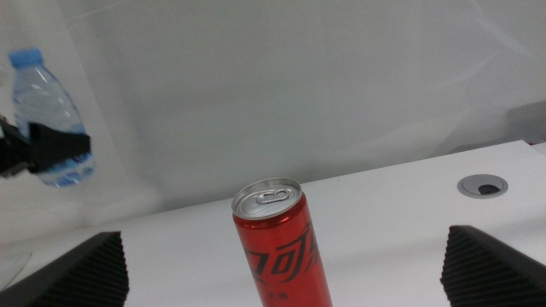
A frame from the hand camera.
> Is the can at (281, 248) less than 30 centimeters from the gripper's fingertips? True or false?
True
